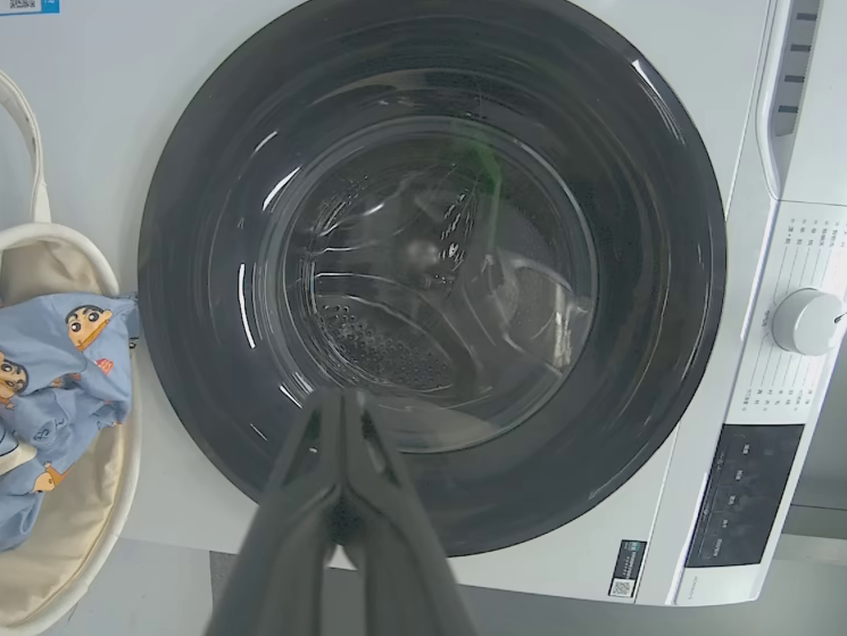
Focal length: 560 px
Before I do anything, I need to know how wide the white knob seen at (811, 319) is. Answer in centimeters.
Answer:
Something like 6.4 centimeters.
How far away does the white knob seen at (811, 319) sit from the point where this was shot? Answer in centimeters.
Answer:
That's 52.8 centimeters.
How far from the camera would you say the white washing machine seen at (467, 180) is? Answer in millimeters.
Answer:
The depth is 530 millimeters.
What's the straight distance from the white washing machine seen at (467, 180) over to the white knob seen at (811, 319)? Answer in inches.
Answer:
It comes to 14.1 inches.
